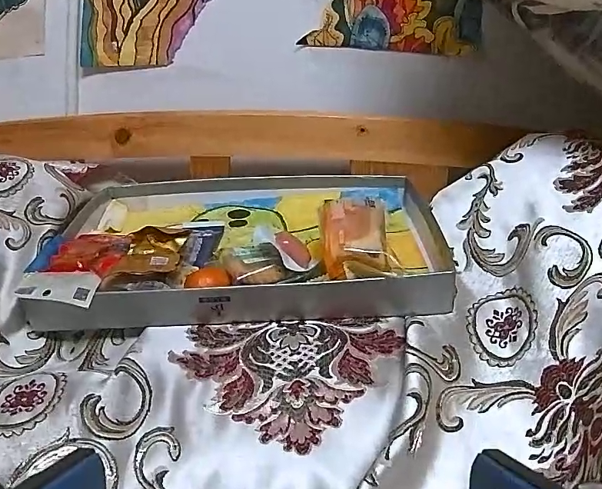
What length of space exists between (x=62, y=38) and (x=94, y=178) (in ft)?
0.742

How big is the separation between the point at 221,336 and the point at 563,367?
247 millimetres

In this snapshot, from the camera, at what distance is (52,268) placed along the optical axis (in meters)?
0.448

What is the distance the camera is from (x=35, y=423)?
329 millimetres

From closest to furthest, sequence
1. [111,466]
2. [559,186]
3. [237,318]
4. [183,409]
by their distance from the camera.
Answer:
[111,466]
[183,409]
[237,318]
[559,186]

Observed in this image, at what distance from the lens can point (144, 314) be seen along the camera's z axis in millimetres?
434

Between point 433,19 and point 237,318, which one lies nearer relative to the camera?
point 237,318

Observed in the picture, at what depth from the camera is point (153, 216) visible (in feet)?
2.100

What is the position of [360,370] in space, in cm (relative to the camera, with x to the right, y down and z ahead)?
(4.1, 8.7, 38.8)

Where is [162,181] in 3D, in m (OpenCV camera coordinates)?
(-0.162, -0.076, 0.659)

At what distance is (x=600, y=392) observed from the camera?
0.932 ft

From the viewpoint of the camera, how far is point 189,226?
0.602 metres

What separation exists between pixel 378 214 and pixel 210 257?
0.160 m

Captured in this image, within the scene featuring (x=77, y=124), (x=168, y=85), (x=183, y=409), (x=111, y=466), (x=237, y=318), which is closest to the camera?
(x=111, y=466)

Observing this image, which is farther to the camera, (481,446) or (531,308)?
(531,308)

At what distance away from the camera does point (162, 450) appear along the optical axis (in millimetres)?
340

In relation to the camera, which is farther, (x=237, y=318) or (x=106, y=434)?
(x=237, y=318)

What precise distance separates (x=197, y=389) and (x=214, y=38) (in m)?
0.495

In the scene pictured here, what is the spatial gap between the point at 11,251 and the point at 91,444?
0.818 feet

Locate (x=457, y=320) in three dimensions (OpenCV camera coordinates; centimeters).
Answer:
(12.2, 5.7, 42.8)

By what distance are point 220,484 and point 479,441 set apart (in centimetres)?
16.1

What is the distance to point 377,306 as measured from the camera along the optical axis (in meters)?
0.430

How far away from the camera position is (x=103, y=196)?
63.7cm
